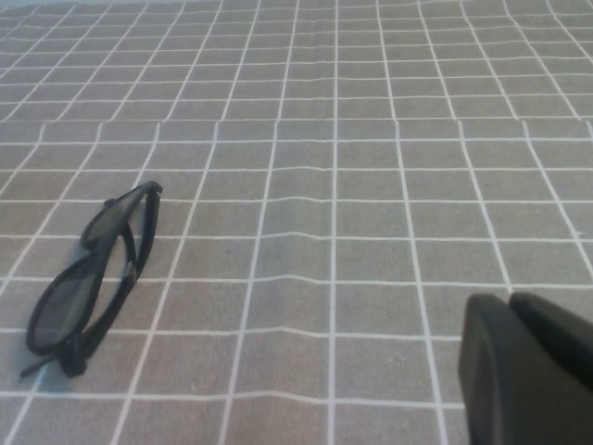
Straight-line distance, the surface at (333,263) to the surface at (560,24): 50.9 cm.
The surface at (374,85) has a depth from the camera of 54.6 cm.
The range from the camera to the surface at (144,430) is 25.6 cm.
